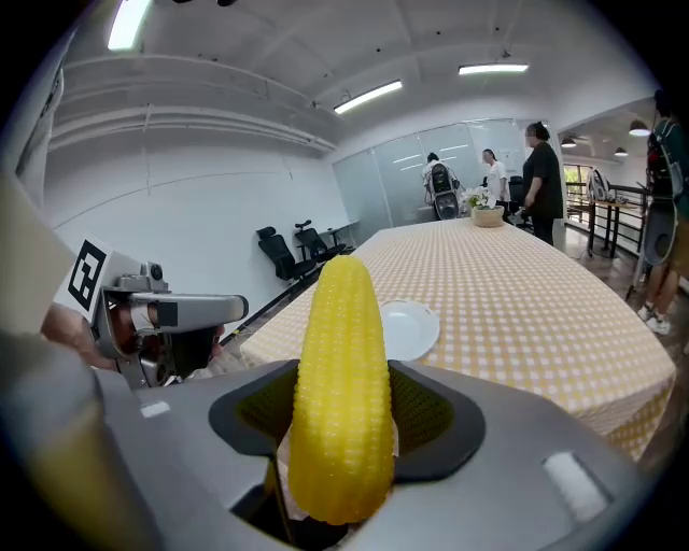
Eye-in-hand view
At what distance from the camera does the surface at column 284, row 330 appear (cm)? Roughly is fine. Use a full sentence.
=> The surface at column 284, row 330 sits 34 cm from the camera.
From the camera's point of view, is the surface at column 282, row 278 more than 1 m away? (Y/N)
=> Y.
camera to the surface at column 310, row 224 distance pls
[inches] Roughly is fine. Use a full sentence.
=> In camera coordinates, the surface at column 310, row 224 has a depth of 127 in.
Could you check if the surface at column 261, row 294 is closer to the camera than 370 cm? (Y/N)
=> Y.
